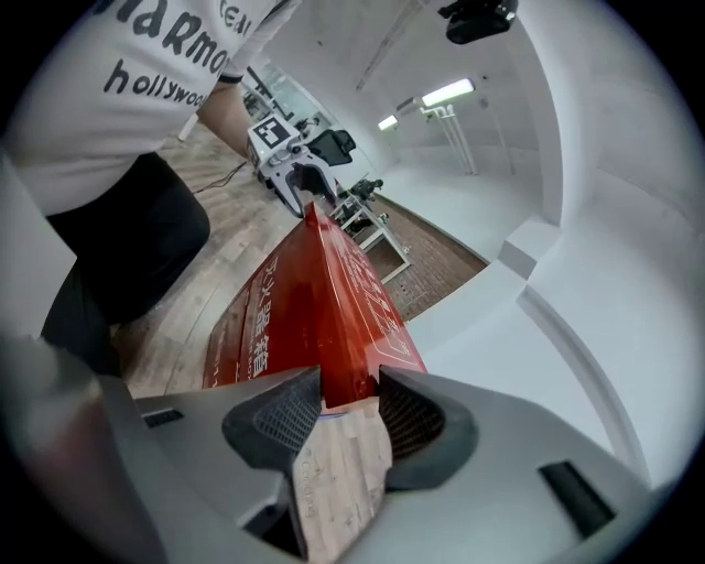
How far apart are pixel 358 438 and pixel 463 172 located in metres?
4.093

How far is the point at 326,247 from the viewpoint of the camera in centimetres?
19.0

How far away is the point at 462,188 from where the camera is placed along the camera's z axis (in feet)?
7.695

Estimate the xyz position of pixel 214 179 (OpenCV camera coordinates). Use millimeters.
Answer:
(-1063, -824, 946)

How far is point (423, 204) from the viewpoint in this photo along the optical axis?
2841 millimetres

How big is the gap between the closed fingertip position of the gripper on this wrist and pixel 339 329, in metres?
0.026

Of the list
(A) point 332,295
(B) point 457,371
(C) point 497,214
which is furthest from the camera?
(C) point 497,214

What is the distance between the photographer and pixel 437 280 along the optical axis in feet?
6.510

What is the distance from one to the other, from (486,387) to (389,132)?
660.2 centimetres

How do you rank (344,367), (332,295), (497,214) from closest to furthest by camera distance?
1. (344,367)
2. (332,295)
3. (497,214)

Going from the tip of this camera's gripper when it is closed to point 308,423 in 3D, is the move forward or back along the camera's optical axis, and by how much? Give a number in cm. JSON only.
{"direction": "back", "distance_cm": 2.3}

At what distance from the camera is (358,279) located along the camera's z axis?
20.3cm

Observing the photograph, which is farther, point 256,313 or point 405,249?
point 405,249

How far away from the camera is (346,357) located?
11.2 cm

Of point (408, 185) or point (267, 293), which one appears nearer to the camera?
point (267, 293)

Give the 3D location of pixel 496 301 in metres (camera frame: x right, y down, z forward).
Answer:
(1.299, 0.143, 1.227)

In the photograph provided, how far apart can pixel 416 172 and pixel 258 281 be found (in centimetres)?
495.2

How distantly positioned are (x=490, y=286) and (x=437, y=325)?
0.637m

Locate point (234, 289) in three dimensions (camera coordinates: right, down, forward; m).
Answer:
(-0.528, 0.017, 0.662)

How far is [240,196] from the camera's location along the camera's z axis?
3.744 feet

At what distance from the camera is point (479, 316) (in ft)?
4.173

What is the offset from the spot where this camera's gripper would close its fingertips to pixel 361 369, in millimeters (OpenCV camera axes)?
(14, 6, 3)

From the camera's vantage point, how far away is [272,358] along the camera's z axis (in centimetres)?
14.8

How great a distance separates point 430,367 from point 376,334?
67.64 inches

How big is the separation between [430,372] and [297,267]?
5.732 feet

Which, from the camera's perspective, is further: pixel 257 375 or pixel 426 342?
pixel 426 342

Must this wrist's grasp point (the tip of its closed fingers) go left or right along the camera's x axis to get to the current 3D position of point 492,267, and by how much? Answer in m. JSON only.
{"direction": "right", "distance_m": 1.434}
